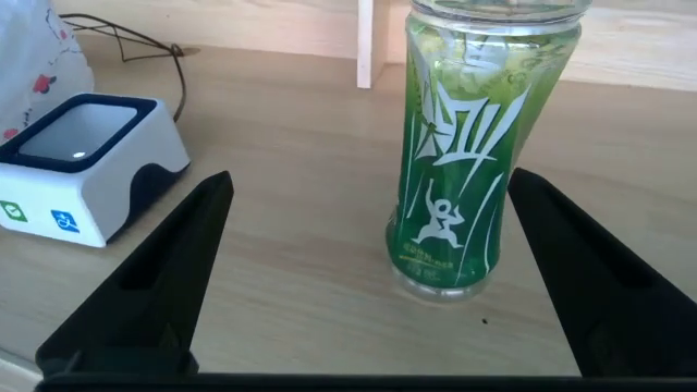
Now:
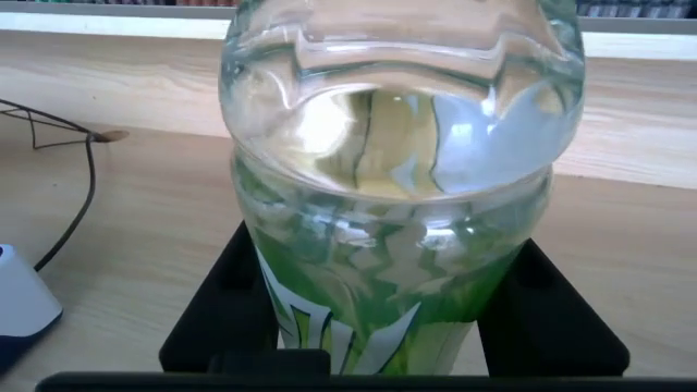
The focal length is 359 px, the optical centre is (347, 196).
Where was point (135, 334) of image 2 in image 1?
[251, 178]
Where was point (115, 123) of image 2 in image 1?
[185, 41]
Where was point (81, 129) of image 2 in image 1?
[160, 45]
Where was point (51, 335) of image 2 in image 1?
[184, 179]
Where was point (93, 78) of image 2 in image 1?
out of view
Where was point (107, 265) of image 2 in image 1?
[213, 139]
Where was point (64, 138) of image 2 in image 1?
[148, 52]
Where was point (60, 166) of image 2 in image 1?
[149, 75]
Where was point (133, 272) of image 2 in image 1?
[236, 143]
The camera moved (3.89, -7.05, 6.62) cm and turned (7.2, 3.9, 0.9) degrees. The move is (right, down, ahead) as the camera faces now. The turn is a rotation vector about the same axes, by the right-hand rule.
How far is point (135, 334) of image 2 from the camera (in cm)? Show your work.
Same point in image 1: (251, 178)
Lens distortion: small
Corrected for the turn = (251, 178) rotated by (-7.2, -3.9, -0.9) degrees = (224, 225)
Disparity in y = 225 - 334 = -109 px
Pixels from centre = 225 - 196 = 29 px
Depth = (focal length * move down - pixels from centre * move ahead) / disparity = (359 * (-7.05) - 29 * 6.62) / (-109) = (-2530.95 - 191.98) / (-109) = -2722.93 / (-109) = 25.0 cm
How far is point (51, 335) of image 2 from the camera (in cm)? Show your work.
Same point in image 1: (184, 179)
Lens distortion: small
Corrected for the turn = (184, 179) rotated by (-7.2, -3.9, -0.9) degrees = (153, 227)
Disparity in y = 227 - 335 = -108 px
Pixels from centre = 227 - 196 = 31 px
Depth = (focal length * move down - pixels from centre * move ahead) / disparity = (359 * (-7.05) - 31 * 6.62) / (-108) = (-2530.95 - 205.22) / (-108) = -2736.17 / (-108) = 25.3 cm
